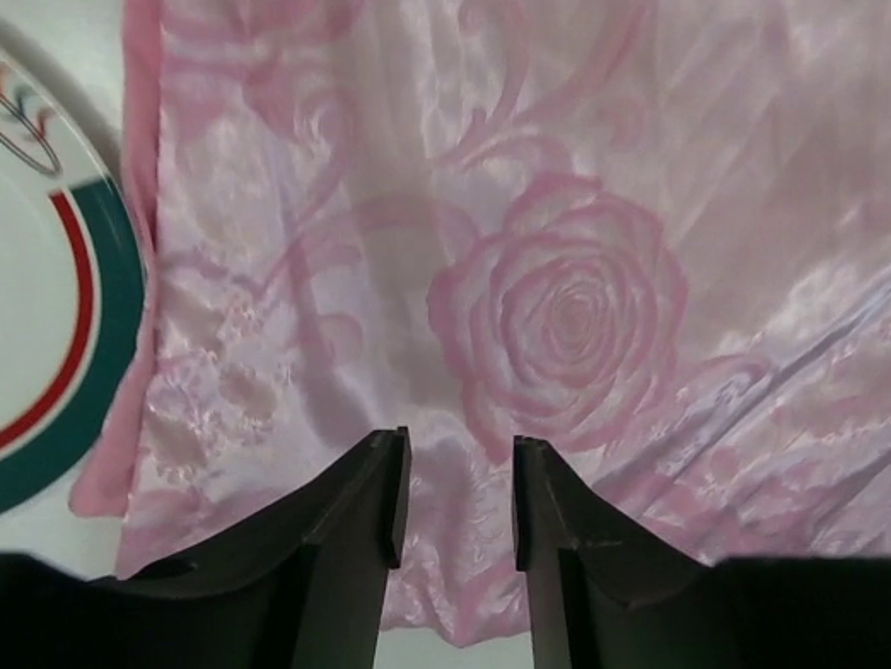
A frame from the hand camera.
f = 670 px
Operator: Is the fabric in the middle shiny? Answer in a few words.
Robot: Yes, it is shiny
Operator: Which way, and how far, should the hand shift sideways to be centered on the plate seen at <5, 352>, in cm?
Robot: Left by 17.4cm.
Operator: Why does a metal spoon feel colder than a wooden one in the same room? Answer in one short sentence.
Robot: Metal conducts heat away from your hand faster than wood does.
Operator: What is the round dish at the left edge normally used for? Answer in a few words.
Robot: Serving food
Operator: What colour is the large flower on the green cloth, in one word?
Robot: Pink
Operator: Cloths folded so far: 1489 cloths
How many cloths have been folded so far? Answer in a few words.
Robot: 1489 cloths
